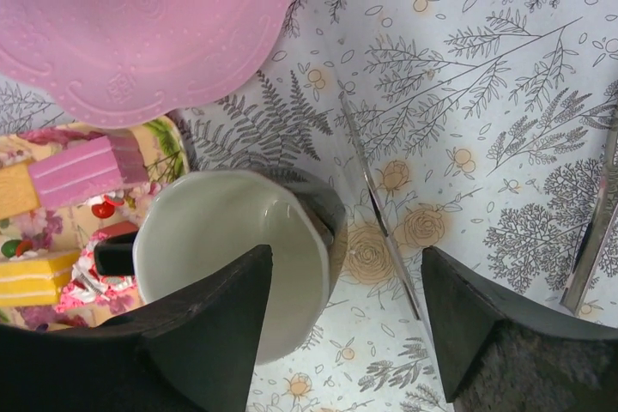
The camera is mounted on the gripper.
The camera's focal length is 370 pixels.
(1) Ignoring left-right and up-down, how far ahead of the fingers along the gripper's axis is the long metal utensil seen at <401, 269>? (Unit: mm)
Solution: 50 mm
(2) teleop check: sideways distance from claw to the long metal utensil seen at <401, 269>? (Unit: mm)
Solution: 37 mm to the right
